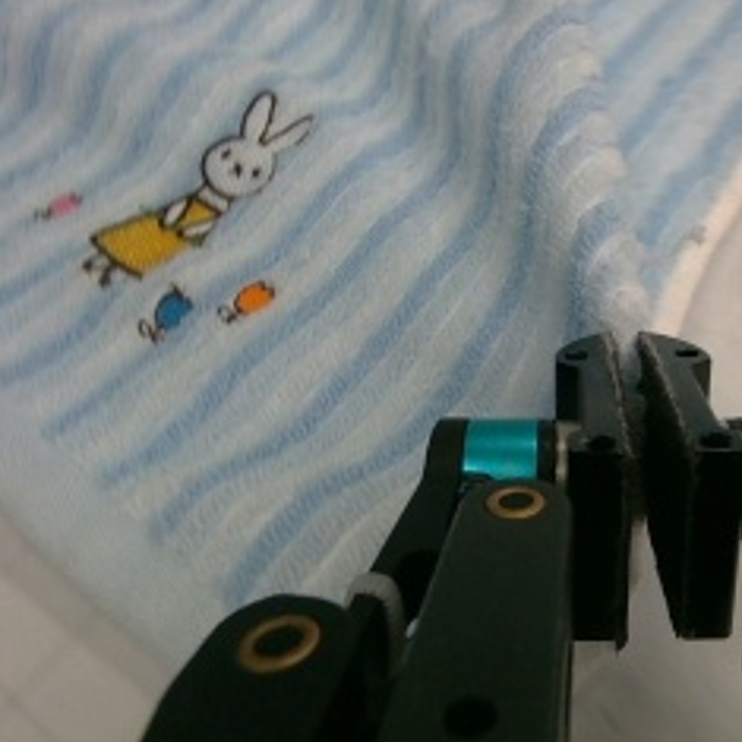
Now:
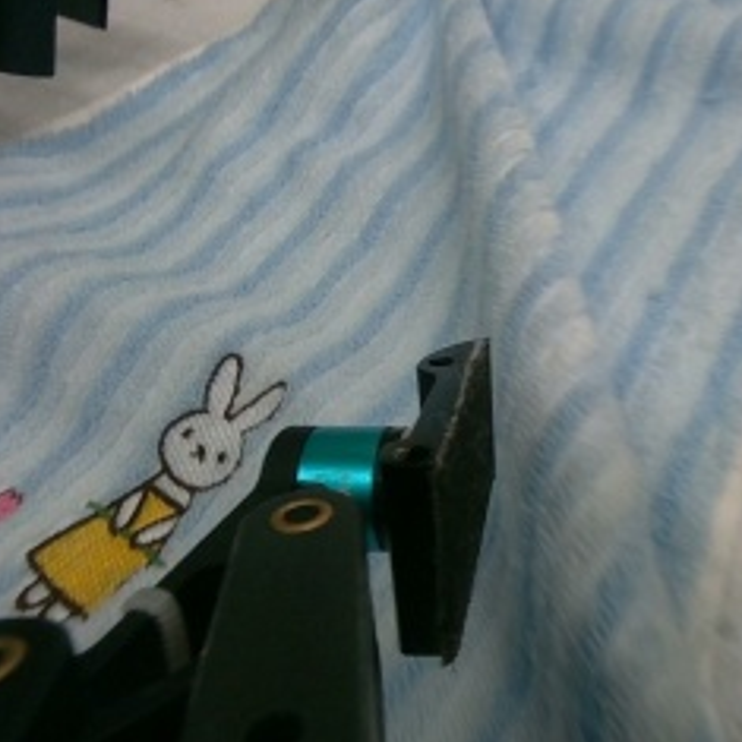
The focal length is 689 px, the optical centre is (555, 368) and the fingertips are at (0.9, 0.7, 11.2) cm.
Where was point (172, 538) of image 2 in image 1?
[212, 232]
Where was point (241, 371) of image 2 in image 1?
[274, 105]
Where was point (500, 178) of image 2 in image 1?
out of view
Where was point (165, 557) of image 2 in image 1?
[209, 246]
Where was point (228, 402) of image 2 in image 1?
[263, 130]
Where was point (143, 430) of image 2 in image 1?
[188, 151]
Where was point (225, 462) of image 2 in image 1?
[259, 176]
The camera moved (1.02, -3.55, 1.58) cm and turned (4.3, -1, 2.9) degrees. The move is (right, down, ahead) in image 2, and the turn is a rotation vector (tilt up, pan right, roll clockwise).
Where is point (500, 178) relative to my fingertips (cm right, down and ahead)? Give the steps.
Match in image 1: out of view, so can't triangulate
Depth ≈ 17.8 cm
Right of the camera = (x - centre x) · depth / focal length = (500 - 555) · 17.8 / 689 = -1.4 cm
Down from the camera = (y - centre y) · depth / focal length = (178 - 368) · 17.8 / 689 = -4.9 cm
Offset = (right, down, depth) - fingertips = (-1.4, -4.9, 17.8) - (0.9, 0.7, 11.2) = (-2.3, -5.6, 6.6) cm
Would closing now pinch that exact spot? no
